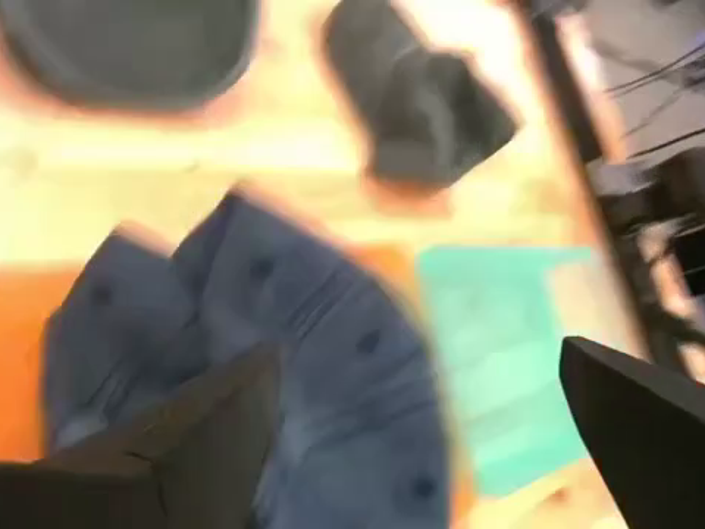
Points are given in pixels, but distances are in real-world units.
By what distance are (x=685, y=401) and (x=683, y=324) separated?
2.135ft

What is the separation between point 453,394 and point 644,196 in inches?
16.44

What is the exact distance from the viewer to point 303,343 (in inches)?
8.27

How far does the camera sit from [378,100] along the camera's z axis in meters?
0.45

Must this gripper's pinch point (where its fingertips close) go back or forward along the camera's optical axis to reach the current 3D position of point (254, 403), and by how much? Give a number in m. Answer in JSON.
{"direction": "back", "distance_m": 0.020}

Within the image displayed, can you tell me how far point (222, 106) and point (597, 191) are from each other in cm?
52.9

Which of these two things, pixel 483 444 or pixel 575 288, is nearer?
pixel 483 444

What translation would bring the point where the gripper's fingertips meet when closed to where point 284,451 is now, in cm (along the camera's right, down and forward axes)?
(-4.2, 5.6, 8.4)

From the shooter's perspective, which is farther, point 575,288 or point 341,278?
point 575,288

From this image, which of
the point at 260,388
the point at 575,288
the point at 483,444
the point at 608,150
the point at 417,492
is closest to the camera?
the point at 260,388

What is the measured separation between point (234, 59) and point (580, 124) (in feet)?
1.82

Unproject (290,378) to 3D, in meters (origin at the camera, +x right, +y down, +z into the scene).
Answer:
(-0.027, 0.049, 0.207)

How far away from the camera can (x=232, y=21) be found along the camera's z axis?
12.94 inches

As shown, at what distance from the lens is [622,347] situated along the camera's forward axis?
23.02 inches

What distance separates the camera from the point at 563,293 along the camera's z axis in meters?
0.55

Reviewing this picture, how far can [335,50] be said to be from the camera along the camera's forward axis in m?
0.45

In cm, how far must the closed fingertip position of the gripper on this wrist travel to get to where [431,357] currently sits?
11.6

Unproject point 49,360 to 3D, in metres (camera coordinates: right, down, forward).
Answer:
(-0.128, 0.041, 0.205)

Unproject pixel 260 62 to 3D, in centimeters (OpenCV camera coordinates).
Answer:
(-7.8, -17.2, 40.9)

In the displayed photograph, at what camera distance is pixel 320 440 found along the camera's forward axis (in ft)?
0.66

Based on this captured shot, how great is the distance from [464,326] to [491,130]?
22.2 cm

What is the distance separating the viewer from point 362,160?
0.44 m

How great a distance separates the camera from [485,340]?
0.46 m

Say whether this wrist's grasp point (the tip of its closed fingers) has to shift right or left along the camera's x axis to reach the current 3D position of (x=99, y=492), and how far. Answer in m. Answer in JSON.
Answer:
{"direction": "left", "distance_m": 0.040}

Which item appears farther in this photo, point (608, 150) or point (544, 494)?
point (608, 150)

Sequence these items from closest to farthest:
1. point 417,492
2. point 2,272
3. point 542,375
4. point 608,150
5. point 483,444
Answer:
1. point 417,492
2. point 2,272
3. point 483,444
4. point 542,375
5. point 608,150

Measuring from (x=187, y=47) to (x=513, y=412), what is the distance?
0.41 m
